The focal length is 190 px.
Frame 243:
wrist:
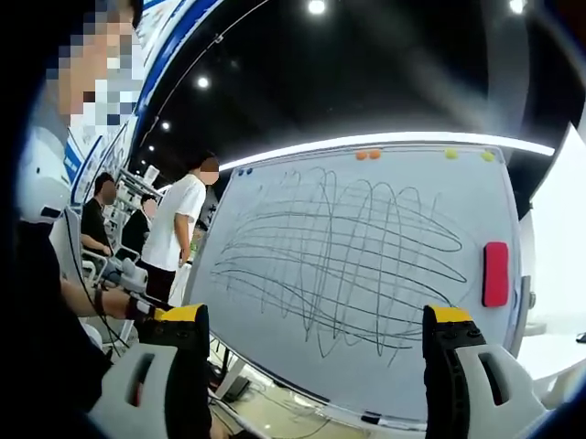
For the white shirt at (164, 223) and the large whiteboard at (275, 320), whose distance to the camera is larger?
Between the large whiteboard at (275, 320) and the white shirt at (164, 223), the one that lies farther from the camera is the white shirt.

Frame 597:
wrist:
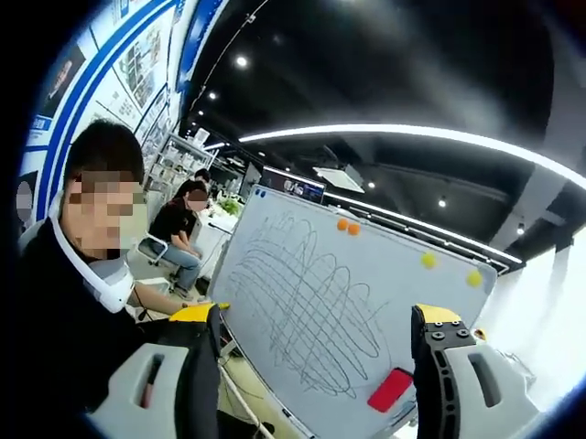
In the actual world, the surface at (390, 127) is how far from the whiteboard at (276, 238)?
The surface at (390, 127) and the whiteboard at (276, 238) sit about 1.79 meters from each other.

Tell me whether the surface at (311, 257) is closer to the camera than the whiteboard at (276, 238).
Yep

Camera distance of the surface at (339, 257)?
The depth of the surface at (339, 257) is 0.45 meters.

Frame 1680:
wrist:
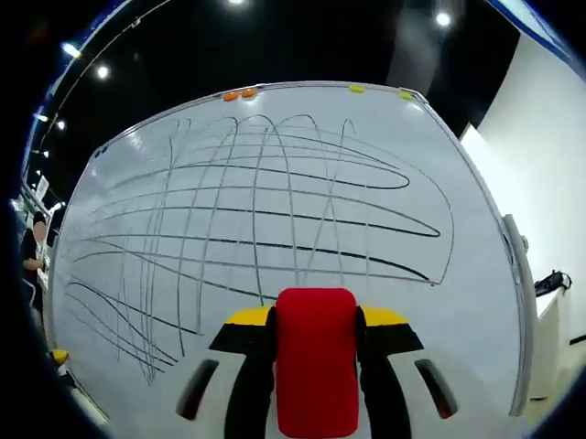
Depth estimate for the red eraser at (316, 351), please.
Measured from the camera, the red eraser at (316, 351) is 0.09 meters away.

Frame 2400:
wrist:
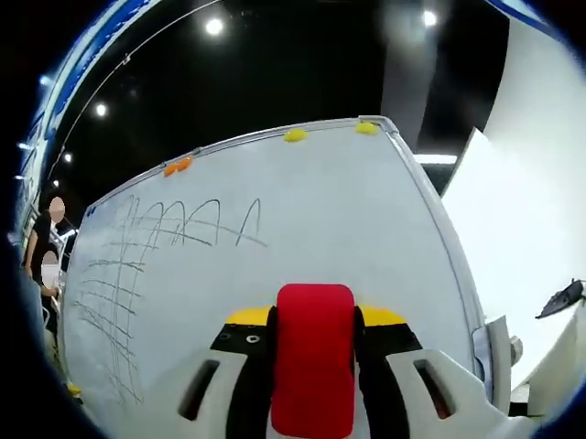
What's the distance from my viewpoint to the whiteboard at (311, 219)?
The distance between the camera and the whiteboard at (311, 219) comes out to 0.17 meters.

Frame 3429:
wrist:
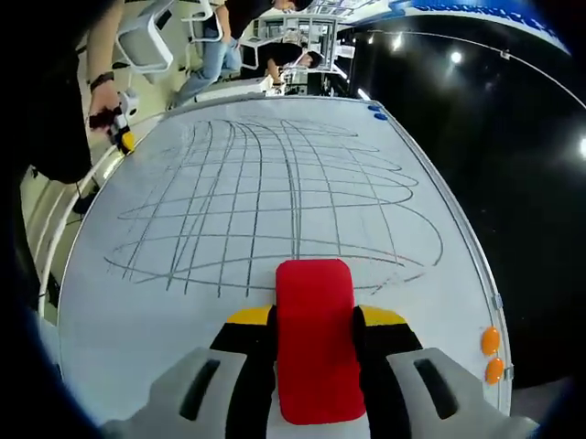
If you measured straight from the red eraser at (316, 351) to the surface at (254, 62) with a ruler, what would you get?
The segment joining the red eraser at (316, 351) and the surface at (254, 62) has a length of 2.46 meters.

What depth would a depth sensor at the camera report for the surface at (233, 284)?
The camera is separated from the surface at (233, 284) by 0.13 meters.

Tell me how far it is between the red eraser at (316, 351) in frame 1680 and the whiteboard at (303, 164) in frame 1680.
The 3D distance between the red eraser at (316, 351) in frame 1680 and the whiteboard at (303, 164) in frame 1680 comes to 0.16 meters.

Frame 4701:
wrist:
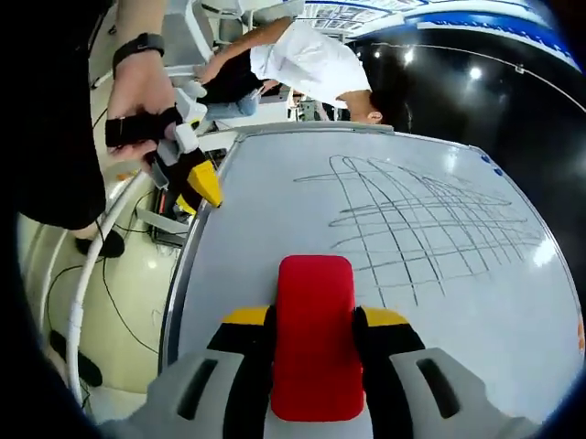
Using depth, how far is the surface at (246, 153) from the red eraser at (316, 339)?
Straight-line distance, the surface at (246, 153) to the red eraser at (316, 339): 0.28 meters.

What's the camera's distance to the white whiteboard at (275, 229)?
In this image, the depth of the white whiteboard at (275, 229) is roughly 0.17 meters.

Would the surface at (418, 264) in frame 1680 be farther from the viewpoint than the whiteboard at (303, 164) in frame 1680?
Nope

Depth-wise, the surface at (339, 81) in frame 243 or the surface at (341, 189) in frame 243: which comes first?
The nearer to the camera, of the surface at (339, 81) in frame 243 and the surface at (341, 189) in frame 243, is the surface at (341, 189) in frame 243.

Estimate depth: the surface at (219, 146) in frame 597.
The z-distance from the camera to the surface at (219, 146) in frame 597 is 4.60 meters.

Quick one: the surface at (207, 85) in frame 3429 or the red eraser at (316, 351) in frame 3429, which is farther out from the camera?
From the camera's viewpoint, the farther of the red eraser at (316, 351) in frame 3429 and the surface at (207, 85) in frame 3429 is the surface at (207, 85) in frame 3429.

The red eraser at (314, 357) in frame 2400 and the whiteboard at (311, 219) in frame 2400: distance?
The real-world distance between the red eraser at (314, 357) in frame 2400 and the whiteboard at (311, 219) in frame 2400 is approximately 0.11 meters.

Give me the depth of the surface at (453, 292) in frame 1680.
The camera sees the surface at (453, 292) in frame 1680 at a depth of 0.12 meters.

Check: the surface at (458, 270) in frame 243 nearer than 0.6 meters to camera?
Yep

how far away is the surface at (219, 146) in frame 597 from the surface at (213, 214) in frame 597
Measured in 3D, the distance from the surface at (213, 214) in frame 597 to the surface at (219, 146) in frame 597 is 2.99 meters.

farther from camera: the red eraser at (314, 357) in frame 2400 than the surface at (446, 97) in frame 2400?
Nope

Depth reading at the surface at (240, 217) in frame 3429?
The estimated depth of the surface at (240, 217) in frame 3429 from the camera is 0.17 meters.

